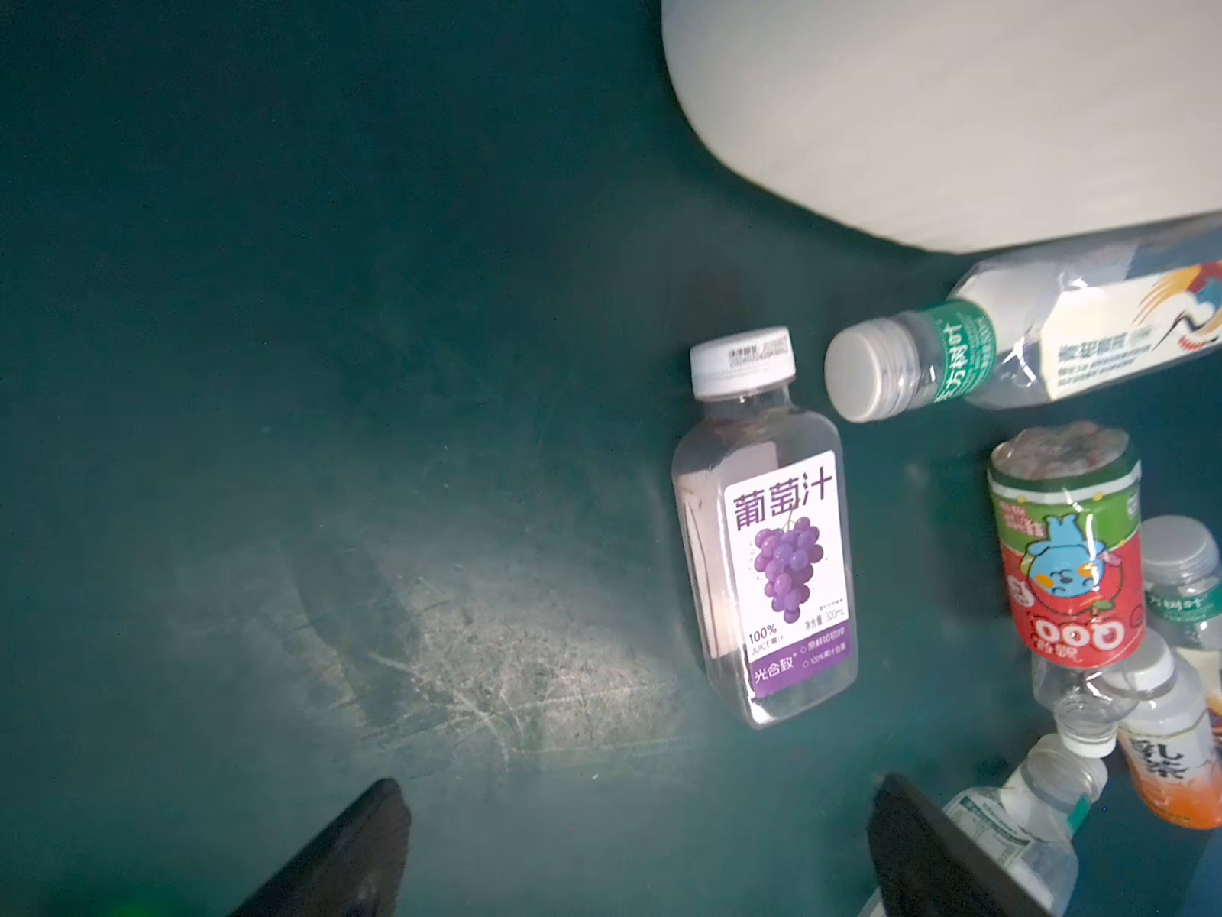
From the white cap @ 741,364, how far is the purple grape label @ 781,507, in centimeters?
6 centimeters
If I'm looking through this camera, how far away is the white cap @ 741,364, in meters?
0.19 meters
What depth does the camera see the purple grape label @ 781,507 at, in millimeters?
205 millimeters
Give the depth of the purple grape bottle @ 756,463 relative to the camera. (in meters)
0.20 meters
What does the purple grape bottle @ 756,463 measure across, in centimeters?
7 centimeters
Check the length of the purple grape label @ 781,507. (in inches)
4 inches
